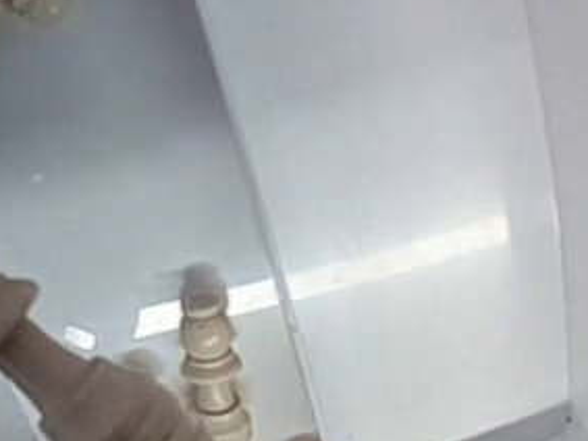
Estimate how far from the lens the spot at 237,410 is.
about 17.8 centimetres

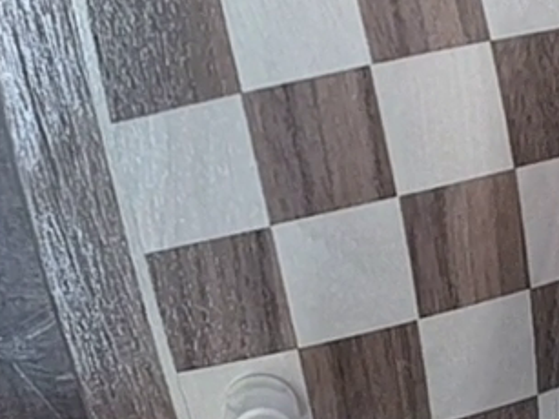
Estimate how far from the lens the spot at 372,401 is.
about 14.8 centimetres

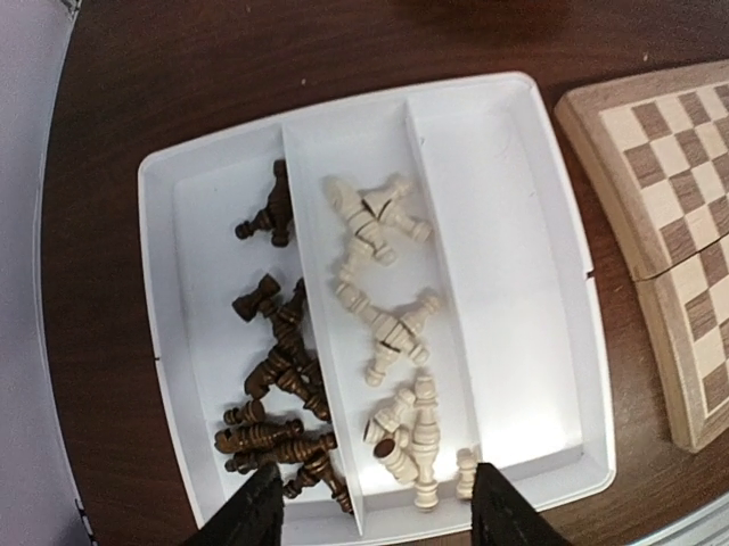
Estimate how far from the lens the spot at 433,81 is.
about 25.6 centimetres

